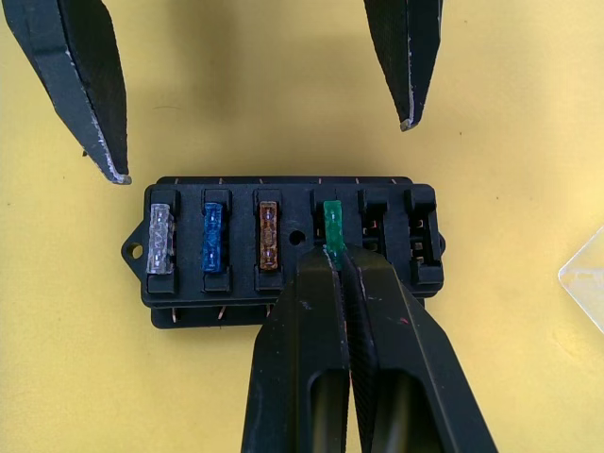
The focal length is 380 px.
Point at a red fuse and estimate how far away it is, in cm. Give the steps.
Location: (269, 255)
Endpoints: (268, 202), (268, 270)
Size in the image = 270 - 202 = 68 px
Physical size ≈ 2.0 cm
Distance = focal length · physical size / size in the image = 380 · 2.0 / 68 = 11.2 cm
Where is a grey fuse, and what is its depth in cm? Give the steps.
Location: (160, 264)
Endpoints: (159, 274), (163, 203)
Size in the image = √((163 - 159)² + (274 - 203)²) = 71 px
Physical size ≈ 2.0 cm
Distance = focal length · physical size / size in the image = 380 · 2.0 / 71 = 10.7 cm
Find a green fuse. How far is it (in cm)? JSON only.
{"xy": [332, 208], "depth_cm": 10.9}
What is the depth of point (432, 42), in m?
0.090
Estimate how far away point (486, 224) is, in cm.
14.6
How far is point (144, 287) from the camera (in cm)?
10.2
